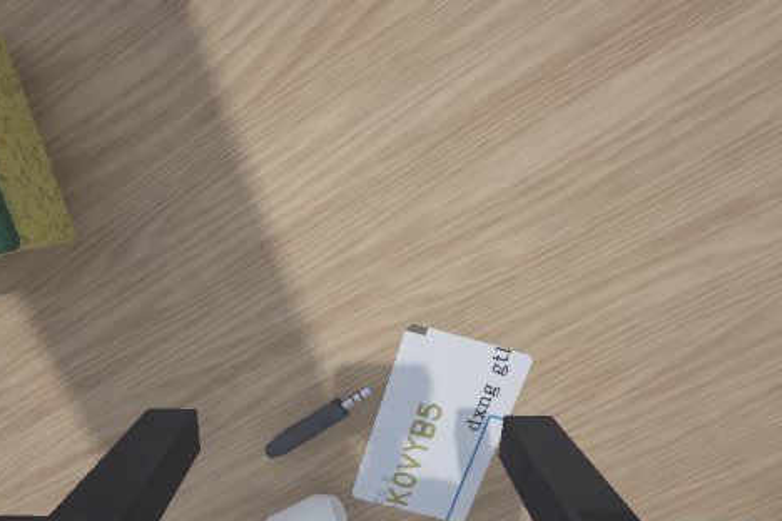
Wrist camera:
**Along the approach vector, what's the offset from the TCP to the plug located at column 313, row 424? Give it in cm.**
6.1

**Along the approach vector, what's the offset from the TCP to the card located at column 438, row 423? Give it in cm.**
6.9

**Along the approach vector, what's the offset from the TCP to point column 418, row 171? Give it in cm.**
7.1

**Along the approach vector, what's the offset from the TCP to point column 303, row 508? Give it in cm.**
5.7

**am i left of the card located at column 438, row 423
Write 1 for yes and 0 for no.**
1

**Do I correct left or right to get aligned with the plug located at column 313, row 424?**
left

